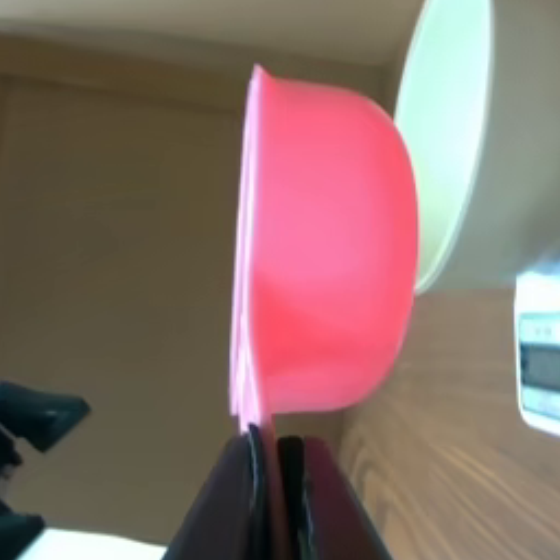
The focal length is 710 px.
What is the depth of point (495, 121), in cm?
27.4
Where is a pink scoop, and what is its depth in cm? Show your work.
Location: (324, 235)
Endpoints: (317, 410), (336, 89)
Apparent size = sqrt((336 - 317)^2 + (410 - 89)^2) = 322 px
Physical size ≈ 5.8 cm
Depth = focal length * physical size / apparent size = 710 * 5.8 / 322 = 12.8 cm
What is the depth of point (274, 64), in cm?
115.4
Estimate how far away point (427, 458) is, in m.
0.64
